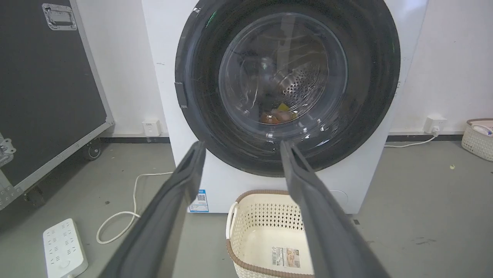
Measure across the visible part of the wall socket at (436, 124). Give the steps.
Real size ≈ 10.9 cm
Edges: (425, 121), (444, 127)
Size in the image = √((444 − 425)² + (127 − 121)²) = 20 px
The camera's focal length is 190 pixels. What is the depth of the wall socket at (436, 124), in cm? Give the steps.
Distance = focal length × real size / size in the image = 190 × 10.9 / 20 = 103.5 cm
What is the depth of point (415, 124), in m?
1.071
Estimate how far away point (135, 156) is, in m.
1.087
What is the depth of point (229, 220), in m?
0.469
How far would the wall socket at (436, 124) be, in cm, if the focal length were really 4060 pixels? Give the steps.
Distance = focal length × real size / size in the image = 4060 × 10.9 / 20 = 2212.7 cm
